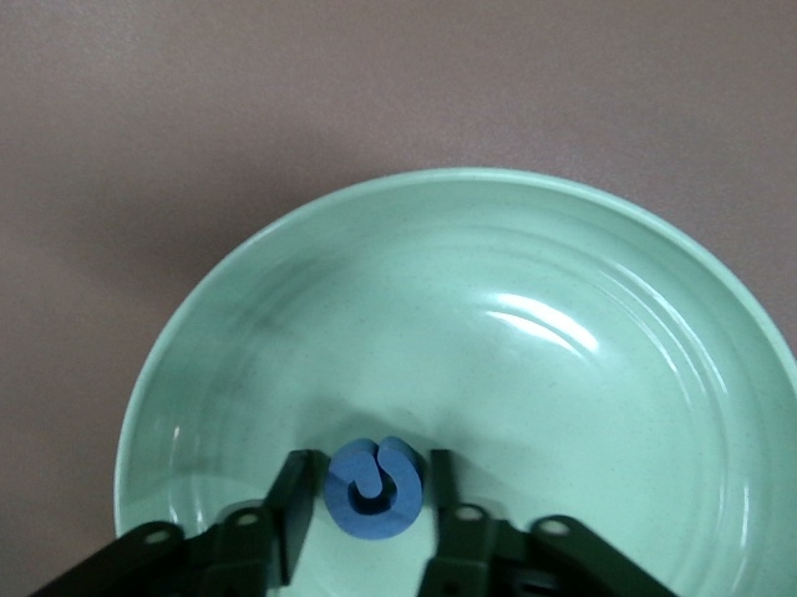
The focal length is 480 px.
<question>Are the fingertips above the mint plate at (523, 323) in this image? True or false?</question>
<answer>false</answer>
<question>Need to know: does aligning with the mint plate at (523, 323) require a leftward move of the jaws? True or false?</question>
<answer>false</answer>
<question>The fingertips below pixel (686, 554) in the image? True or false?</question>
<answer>false</answer>
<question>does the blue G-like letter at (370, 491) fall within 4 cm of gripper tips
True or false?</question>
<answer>true</answer>
